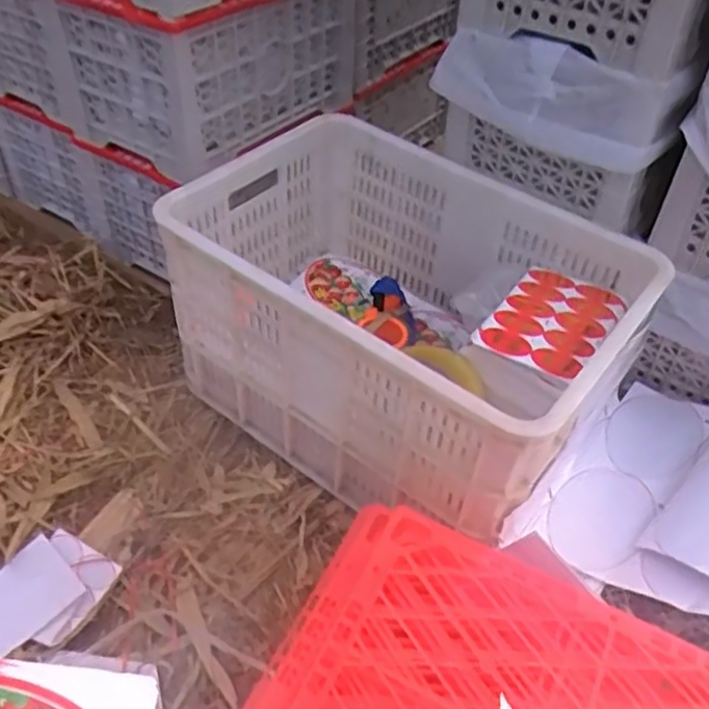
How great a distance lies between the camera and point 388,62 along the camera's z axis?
1.320m

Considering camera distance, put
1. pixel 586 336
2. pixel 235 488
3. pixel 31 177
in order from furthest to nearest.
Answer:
pixel 31 177, pixel 235 488, pixel 586 336

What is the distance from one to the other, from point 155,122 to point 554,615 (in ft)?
2.776

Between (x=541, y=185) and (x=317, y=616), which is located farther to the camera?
(x=541, y=185)

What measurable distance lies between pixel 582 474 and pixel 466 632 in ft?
1.221

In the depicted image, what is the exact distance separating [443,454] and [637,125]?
0.450 m

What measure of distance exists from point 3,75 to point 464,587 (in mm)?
1057

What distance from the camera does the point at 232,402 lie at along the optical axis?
0.960m

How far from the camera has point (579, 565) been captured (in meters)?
0.816

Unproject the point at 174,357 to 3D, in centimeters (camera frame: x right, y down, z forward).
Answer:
(-28.3, 0.4, 108.9)

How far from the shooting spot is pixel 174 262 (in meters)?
0.853

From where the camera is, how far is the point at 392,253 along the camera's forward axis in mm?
1059

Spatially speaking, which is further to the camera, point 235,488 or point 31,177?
point 31,177

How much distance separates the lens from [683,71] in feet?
2.580

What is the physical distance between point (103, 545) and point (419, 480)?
0.417 metres

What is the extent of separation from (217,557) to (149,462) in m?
0.189

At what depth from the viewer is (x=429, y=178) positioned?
97.6 centimetres

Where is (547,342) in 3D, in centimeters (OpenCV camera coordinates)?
(21.2, -1.3, 76.2)

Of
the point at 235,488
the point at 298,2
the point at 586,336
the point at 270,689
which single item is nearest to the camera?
the point at 270,689

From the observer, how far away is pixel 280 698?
1.874ft

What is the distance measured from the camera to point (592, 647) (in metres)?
0.574

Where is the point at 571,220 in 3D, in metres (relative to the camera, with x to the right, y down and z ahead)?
(0.268, -0.165, 0.859)

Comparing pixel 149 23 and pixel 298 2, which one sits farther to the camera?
pixel 298 2
